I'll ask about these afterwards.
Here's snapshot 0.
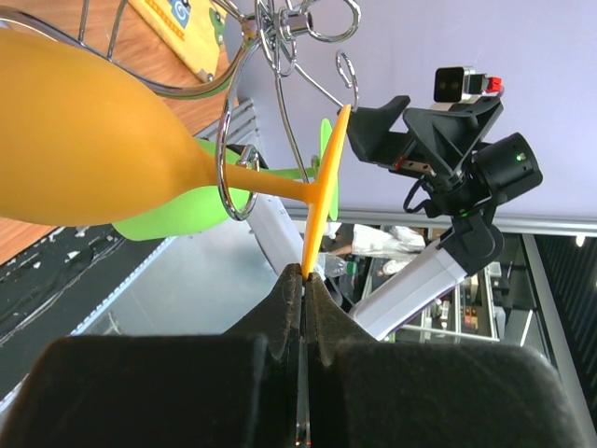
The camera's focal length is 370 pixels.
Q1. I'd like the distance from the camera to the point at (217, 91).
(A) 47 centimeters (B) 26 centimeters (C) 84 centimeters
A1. (B)

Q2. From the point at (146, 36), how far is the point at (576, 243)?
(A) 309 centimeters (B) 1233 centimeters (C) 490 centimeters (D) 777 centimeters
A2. (C)

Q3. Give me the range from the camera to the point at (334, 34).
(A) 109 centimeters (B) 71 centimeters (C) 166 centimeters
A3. (B)

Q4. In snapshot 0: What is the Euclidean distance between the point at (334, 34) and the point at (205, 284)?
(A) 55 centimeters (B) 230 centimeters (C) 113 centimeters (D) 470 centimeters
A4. (A)

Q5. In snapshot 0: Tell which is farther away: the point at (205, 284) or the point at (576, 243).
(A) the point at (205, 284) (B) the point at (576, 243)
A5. (B)

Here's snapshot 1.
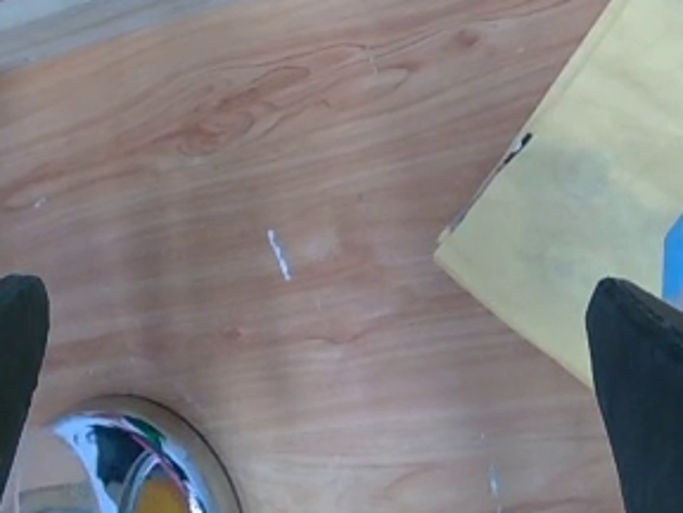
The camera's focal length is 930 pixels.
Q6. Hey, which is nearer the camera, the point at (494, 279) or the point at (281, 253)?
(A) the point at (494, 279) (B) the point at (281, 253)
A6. (A)

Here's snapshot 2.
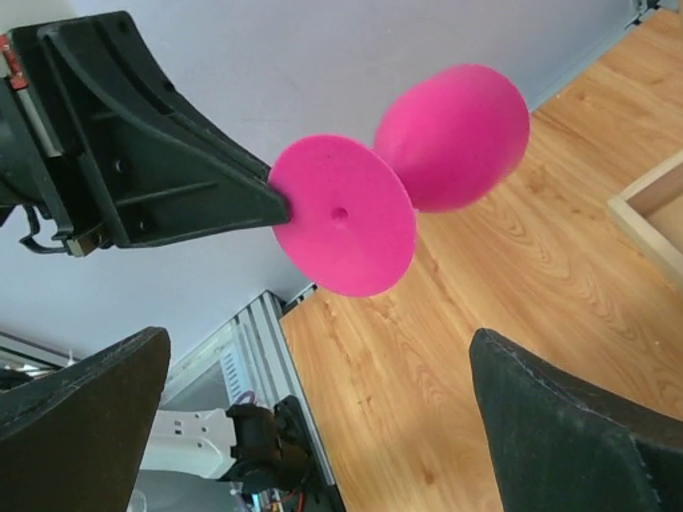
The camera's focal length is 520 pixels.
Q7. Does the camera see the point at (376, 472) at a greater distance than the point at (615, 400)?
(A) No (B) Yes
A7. (B)

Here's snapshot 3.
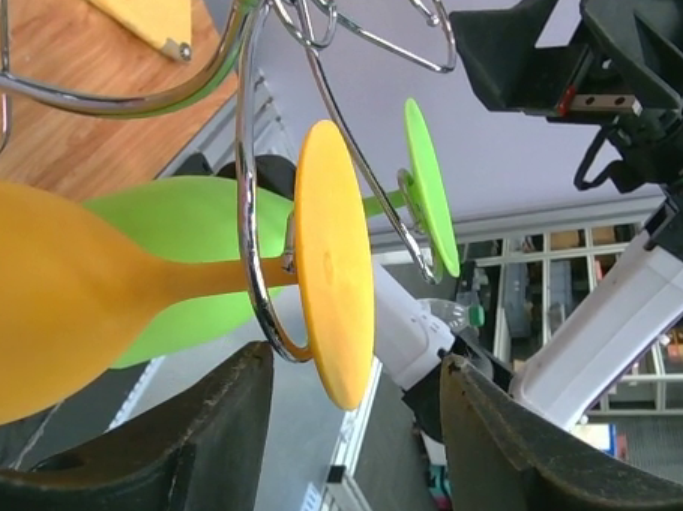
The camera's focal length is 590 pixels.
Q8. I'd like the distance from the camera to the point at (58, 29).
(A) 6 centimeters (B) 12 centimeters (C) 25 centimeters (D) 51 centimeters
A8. (D)

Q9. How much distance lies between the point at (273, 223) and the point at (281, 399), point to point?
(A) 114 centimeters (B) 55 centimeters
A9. (B)

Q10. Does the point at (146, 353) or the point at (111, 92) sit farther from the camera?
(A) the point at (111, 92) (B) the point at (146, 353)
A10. (A)

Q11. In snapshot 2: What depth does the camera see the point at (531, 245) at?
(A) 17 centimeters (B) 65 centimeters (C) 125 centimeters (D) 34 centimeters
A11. (B)

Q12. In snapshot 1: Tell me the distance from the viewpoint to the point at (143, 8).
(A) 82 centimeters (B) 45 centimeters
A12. (B)

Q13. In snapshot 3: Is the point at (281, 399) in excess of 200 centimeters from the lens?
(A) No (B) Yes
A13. (A)

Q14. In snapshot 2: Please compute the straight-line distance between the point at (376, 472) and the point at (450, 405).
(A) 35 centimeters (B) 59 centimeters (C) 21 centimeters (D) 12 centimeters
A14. (D)

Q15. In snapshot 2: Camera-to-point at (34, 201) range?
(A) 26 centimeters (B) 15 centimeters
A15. (A)

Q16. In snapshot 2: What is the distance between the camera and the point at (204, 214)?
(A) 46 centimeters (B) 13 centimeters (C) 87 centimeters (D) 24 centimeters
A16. (D)

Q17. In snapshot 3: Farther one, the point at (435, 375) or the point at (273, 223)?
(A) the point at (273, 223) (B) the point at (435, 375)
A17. (B)

